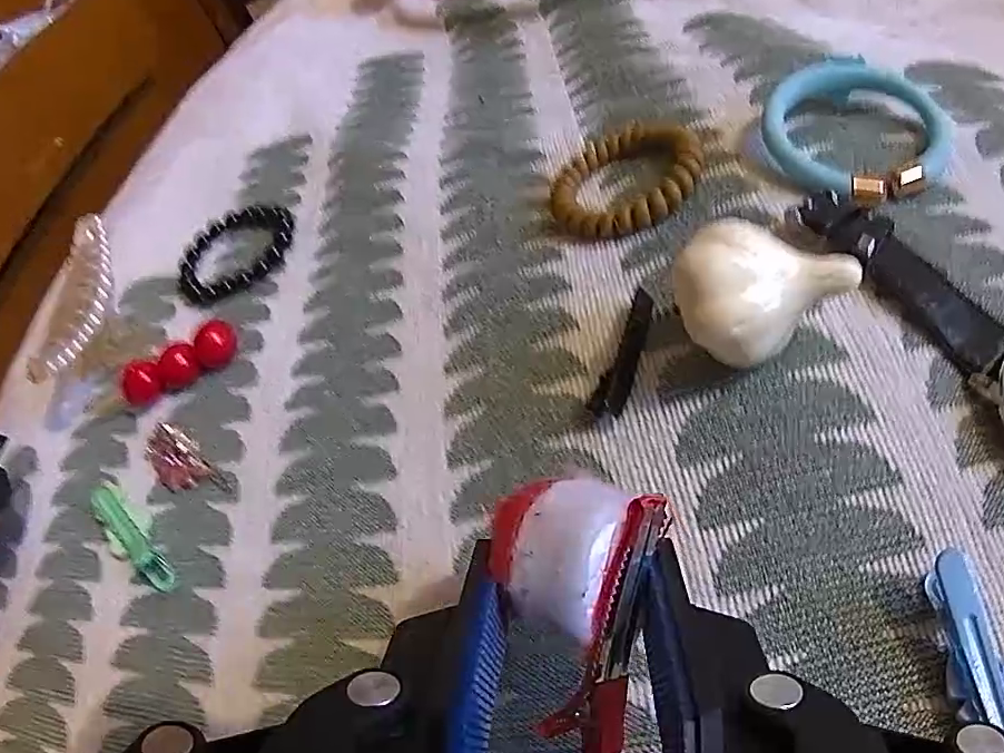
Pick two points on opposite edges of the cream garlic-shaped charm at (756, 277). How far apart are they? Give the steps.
Actual size ≈ 2.9 cm
Edges: (712, 224), (796, 325)
Apparent size = √((796 - 712)² + (325 - 224)²) = 131 px
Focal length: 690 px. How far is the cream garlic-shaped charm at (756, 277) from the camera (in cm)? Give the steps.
Depth = focal length · actual size / apparent size = 690 · 2.9 / 131 = 15.3 cm
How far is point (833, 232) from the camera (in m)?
0.170
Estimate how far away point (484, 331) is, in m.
0.213
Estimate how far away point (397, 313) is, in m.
0.235
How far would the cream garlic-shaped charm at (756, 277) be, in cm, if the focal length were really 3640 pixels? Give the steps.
Depth = focal length · actual size / apparent size = 3640 · 2.9 / 131 = 80.6 cm
